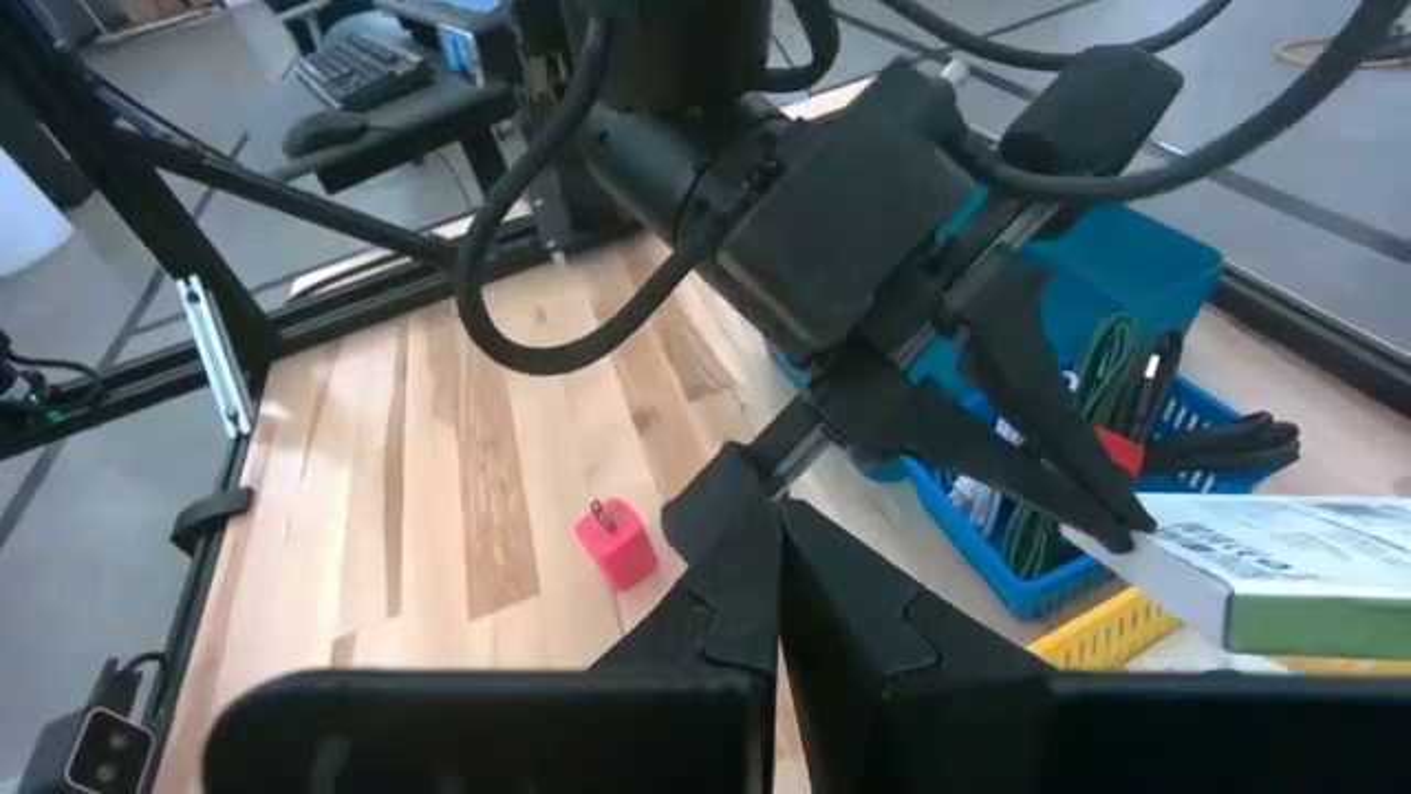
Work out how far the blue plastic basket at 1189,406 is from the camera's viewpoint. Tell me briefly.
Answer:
About 37.1cm.
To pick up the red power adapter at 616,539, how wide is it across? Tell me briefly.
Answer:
Probably around 3.3cm.
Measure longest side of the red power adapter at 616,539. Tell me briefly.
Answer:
Maybe 5.4cm.
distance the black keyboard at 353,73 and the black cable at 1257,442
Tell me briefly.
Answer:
Just about 125.4cm.
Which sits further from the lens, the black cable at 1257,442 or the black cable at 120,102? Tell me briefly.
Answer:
The black cable at 120,102 is the farther one.
